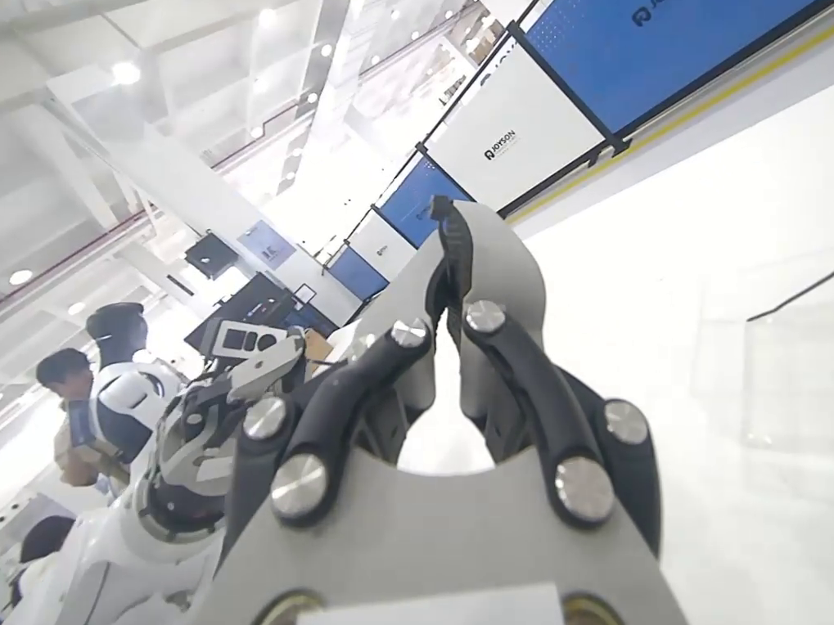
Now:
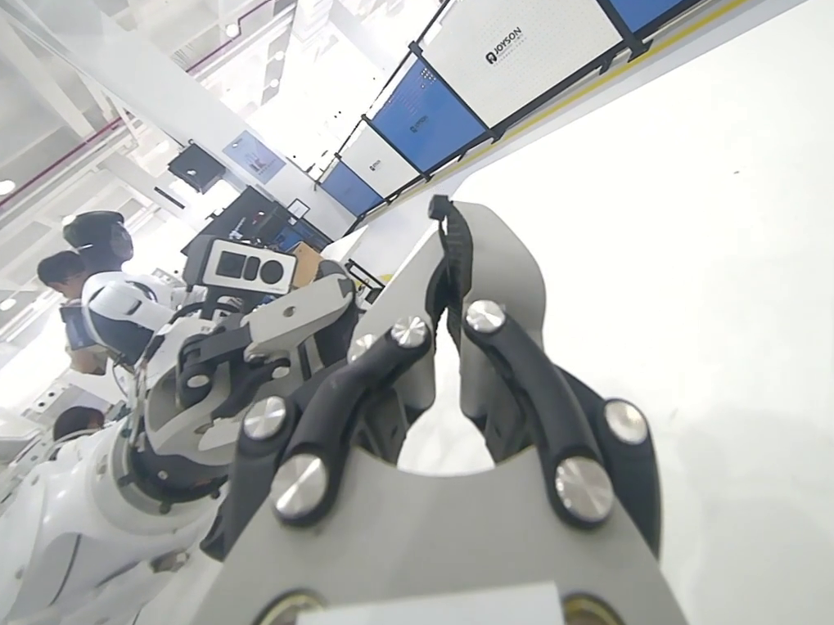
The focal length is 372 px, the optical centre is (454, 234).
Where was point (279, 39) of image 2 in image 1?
[298, 138]
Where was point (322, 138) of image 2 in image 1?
[332, 225]
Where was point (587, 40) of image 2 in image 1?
[572, 141]
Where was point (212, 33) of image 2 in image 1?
[238, 135]
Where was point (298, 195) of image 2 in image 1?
[305, 280]
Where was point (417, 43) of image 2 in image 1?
[422, 143]
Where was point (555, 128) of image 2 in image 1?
[551, 216]
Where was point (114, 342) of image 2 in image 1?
[114, 438]
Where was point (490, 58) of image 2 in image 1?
[488, 155]
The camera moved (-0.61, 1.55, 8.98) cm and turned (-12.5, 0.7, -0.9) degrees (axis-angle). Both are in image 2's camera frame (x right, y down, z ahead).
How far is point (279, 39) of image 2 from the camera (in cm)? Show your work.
In image 1: (298, 138)
Lens distortion: small
With the camera's turn undone = (298, 138) rotated by (12.5, -0.7, 0.9) degrees = (281, 41)
Shift in x = 281 - 279 = 2 px, too small to triangulate
Estimated depth ≈ 622.2 cm
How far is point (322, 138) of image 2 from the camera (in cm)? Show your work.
In image 1: (332, 225)
Lens distortion: small
With the camera's turn undone = (332, 225) rotated by (12.5, -0.7, 0.9) degrees = (324, 140)
Shift in x = 324 - 322 = 2 px, too small to triangulate
Estimated depth ≈ 608.5 cm
